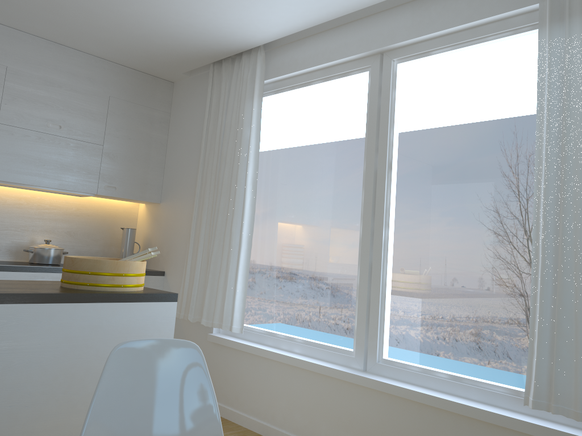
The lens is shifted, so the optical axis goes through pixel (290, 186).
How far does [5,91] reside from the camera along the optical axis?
372 cm

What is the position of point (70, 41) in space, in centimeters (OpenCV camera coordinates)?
(-173, -114, 396)

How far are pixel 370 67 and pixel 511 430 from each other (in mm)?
2139

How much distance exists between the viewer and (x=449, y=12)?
2767mm

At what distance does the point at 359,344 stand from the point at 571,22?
1980mm

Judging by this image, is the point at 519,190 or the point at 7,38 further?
the point at 7,38

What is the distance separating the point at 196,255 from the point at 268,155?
956 mm

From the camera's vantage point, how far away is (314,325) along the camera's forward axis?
3.23 m

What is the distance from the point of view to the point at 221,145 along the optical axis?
13.0ft

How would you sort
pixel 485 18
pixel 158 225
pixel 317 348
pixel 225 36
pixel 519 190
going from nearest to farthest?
pixel 519 190
pixel 485 18
pixel 317 348
pixel 225 36
pixel 158 225

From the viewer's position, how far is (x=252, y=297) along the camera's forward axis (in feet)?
12.1

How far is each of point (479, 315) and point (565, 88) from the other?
1.14 m

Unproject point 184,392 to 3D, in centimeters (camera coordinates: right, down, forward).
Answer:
(-31, 59, 145)

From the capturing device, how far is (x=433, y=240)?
273 cm

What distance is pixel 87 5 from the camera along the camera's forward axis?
332 centimetres

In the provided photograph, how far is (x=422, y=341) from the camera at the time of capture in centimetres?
269

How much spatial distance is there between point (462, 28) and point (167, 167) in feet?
9.43

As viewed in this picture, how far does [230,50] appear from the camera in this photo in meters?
3.89

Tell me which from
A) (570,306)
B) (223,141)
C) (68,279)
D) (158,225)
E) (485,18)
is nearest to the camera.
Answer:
(570,306)

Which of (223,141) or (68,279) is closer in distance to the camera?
(68,279)

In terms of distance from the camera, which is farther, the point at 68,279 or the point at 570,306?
the point at 68,279

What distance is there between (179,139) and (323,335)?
7.48 feet

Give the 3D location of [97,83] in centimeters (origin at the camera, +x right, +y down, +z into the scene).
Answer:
(-163, -87, 422)
